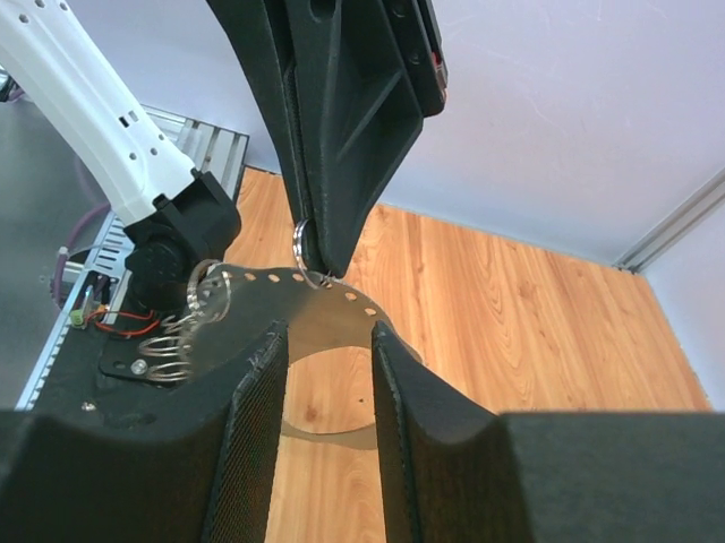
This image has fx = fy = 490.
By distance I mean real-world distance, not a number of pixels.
The vector from the spot at pixel <483, 139> to the spot at pixel <250, 114> has a length of 34.0 cm.
The depth gap between the spot at pixel <308, 29> and the farther spot at pixel <296, 454> is 30.5 cm.
The camera sees the spot at pixel <316, 234> at a depth of 15.6 cm.
The distance between the lens and the spot at pixel <156, 389> is 43.6 cm.
The straight-line distance between the spot at pixel <308, 29> and the spot at pixel <273, 434> is 11.5 cm.
Comparing how far the spot at pixel <273, 434> and the spot at pixel <250, 114> are from the camera, the farther is the spot at pixel <250, 114>.
The spot at pixel <483, 139> lies at roughly 72.2 cm from the camera.
The segment joining the spot at pixel <156, 389> and the spot at pixel <316, 234> has a length of 35.0 cm.
